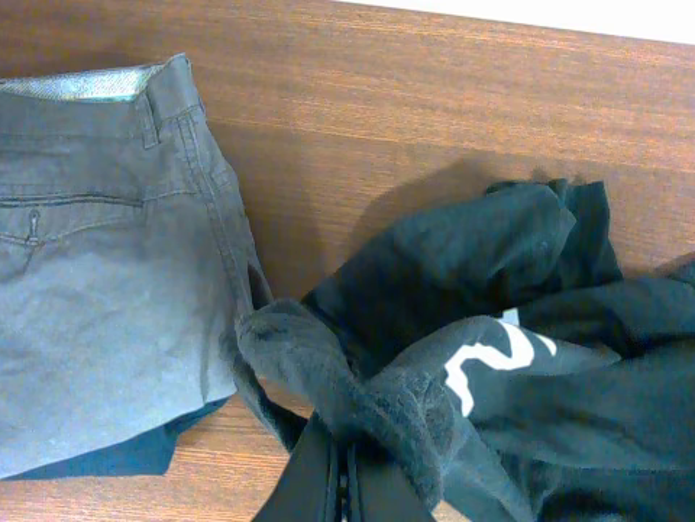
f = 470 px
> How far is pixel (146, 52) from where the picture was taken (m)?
Maybe 0.443 m.
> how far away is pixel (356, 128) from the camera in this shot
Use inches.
17.3 in or so.
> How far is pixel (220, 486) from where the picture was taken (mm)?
Roughly 362 mm.
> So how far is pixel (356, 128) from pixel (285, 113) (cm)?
That's roughly 6.7 cm.
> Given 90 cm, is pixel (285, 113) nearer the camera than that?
yes
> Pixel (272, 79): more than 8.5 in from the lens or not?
yes
